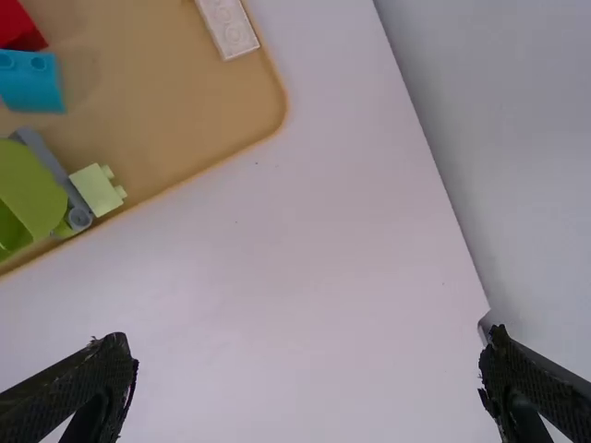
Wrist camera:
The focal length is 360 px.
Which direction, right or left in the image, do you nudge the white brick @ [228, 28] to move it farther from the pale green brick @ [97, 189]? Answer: right
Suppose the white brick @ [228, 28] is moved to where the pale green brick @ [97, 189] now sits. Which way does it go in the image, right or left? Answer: left
